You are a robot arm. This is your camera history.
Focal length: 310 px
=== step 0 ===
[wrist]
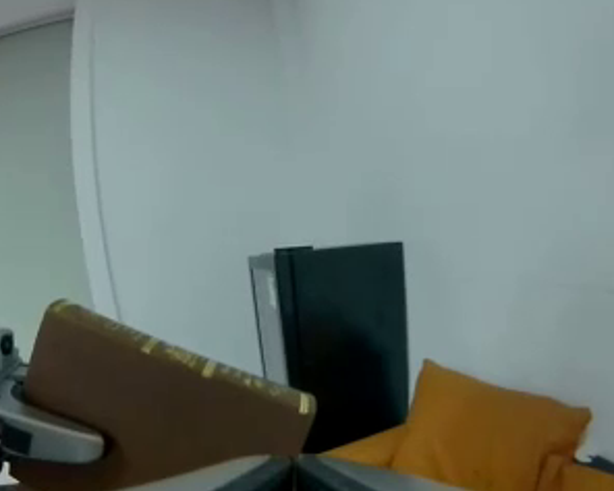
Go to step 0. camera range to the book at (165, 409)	18.5cm
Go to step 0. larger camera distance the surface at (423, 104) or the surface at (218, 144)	the surface at (218, 144)
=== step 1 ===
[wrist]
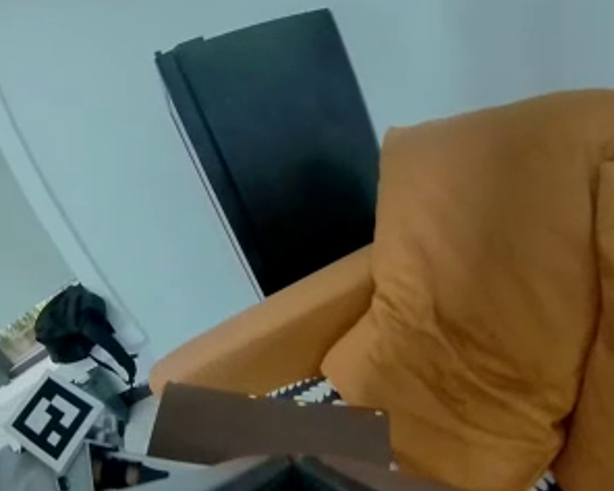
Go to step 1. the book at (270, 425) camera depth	24.1cm
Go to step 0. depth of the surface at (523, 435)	42.1cm
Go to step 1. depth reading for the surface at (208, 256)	129.7cm
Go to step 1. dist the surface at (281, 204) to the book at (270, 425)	53.5cm
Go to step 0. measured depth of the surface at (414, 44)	79.4cm
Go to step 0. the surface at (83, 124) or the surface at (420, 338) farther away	the surface at (83, 124)
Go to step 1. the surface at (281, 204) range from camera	71.2cm
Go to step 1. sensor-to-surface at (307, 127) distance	70.4cm
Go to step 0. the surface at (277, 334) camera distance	85.4cm
